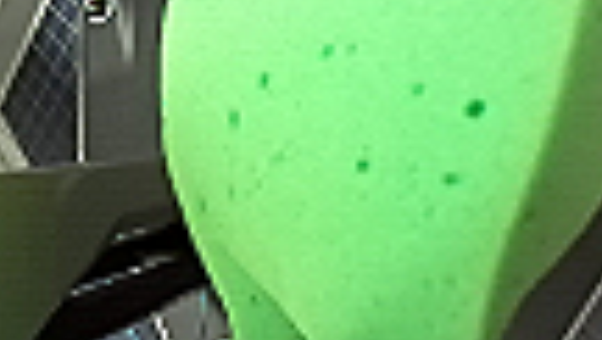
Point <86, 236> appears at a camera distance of 7.1 in.
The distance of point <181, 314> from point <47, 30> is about 30.8 in.
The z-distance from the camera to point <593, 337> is 26.1 in.
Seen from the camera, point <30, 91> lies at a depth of 41.5 in.
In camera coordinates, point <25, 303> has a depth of 6.2 in.
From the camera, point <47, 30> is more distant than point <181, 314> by 18.4 in.
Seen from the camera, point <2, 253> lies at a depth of 5.9 in.
